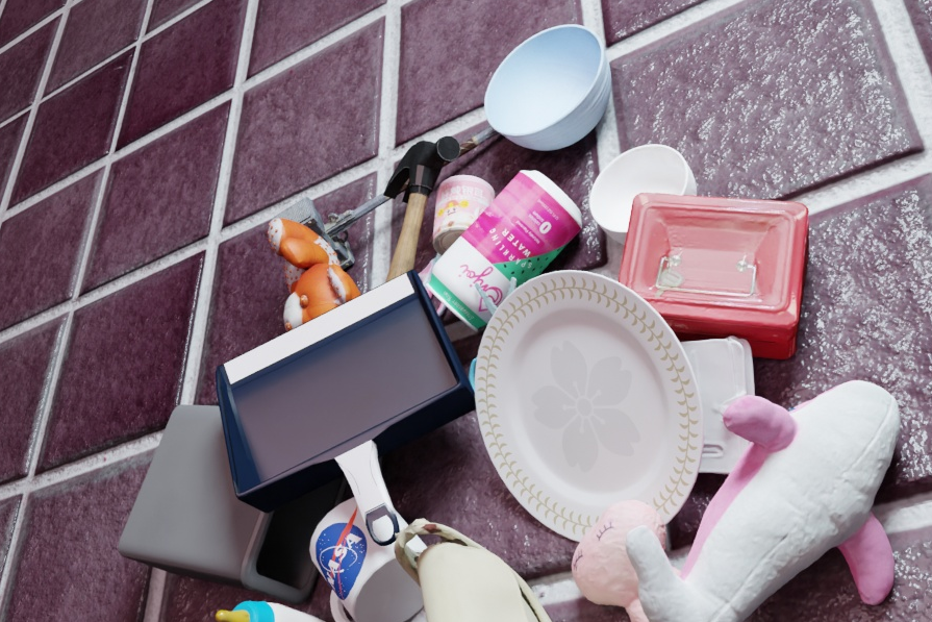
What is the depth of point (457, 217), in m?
1.039
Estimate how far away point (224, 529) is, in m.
0.992
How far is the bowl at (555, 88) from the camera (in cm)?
107.7
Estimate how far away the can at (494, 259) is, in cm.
100.2
